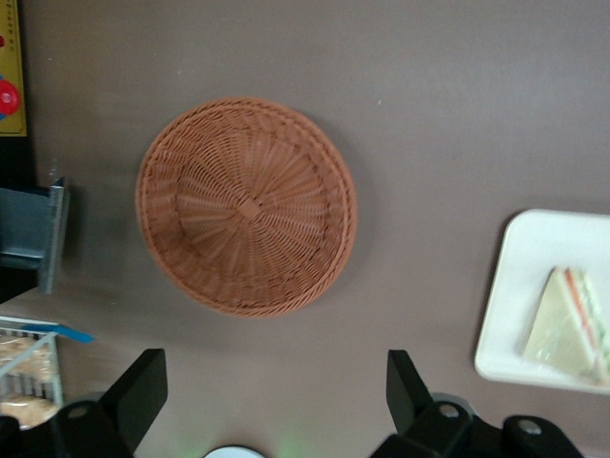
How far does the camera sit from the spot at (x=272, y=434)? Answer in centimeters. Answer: About 65.3 centimeters.
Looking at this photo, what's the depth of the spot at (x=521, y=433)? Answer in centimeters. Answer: About 9.2 centimeters.
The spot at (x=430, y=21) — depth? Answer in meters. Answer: About 0.452 meters.
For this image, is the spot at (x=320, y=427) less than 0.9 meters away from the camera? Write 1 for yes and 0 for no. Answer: 1
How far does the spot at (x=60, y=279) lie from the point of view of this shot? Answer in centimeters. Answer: About 61.0 centimeters.
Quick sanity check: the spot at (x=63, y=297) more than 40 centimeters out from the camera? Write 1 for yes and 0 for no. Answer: 1
